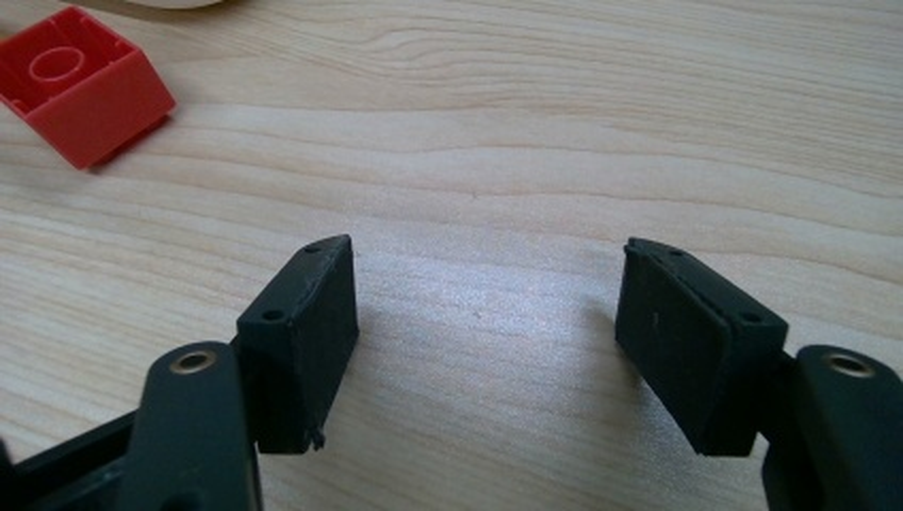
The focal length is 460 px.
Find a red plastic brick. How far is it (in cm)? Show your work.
Pixel: (81, 86)
Endpoints: (37, 131), (123, 36)
Apparent size = √((123 - 37)² + (131 - 36)²) = 128 px
Real size ≈ 3.1 cm
Distance = focal length · real size / apparent size = 460 · 3.1 / 128 = 11.1 cm
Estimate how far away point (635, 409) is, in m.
0.098
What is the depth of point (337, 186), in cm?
12.5
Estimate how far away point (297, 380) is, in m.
0.065
